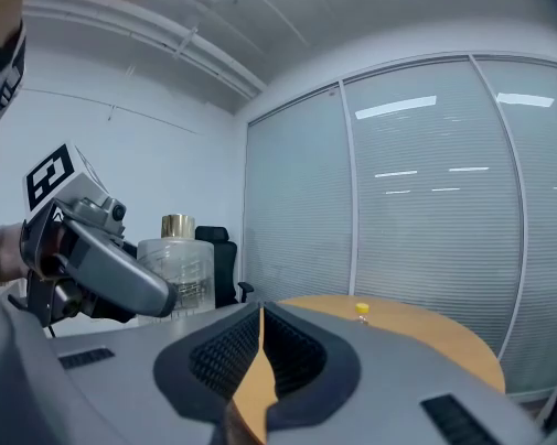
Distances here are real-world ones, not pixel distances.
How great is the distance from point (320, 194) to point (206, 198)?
1.16 meters

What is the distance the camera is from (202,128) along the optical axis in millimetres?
1598

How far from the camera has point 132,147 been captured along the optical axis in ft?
3.52

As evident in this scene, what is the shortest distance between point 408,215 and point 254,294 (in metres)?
1.44

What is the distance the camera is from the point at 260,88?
162.9 centimetres

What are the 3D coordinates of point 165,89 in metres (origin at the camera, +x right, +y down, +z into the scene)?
(-1.150, -1.416, 1.237)

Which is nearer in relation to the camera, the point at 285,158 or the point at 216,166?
the point at 285,158

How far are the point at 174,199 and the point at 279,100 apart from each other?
4.807ft

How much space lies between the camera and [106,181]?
92.7 centimetres

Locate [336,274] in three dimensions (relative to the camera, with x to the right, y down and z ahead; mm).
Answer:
(408, 362, 1118)

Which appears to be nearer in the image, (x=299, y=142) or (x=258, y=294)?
(x=299, y=142)

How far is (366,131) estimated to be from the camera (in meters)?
1.02

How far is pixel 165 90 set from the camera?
1237 millimetres

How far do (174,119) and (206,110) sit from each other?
44.0 centimetres

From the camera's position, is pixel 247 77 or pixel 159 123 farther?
pixel 247 77

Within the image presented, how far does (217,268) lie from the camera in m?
1.53

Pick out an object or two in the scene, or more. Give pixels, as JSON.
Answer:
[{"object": "container", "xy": [177, 263]}]

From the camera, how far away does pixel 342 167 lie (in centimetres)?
113.3
